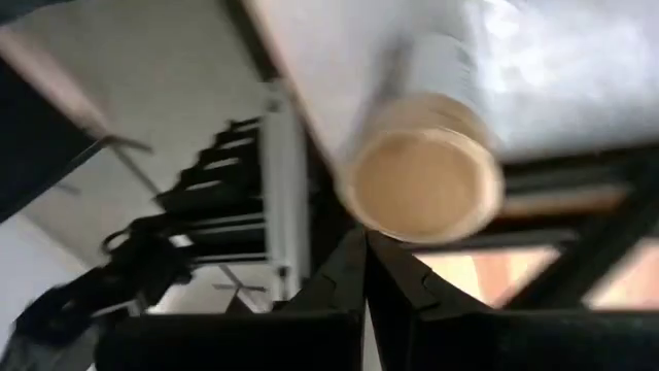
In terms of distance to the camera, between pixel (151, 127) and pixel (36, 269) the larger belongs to pixel (36, 269).
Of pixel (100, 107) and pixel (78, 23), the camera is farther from pixel (100, 107).
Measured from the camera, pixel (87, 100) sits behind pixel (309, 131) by 1.24 m.
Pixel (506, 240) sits 0.27 m from the camera.
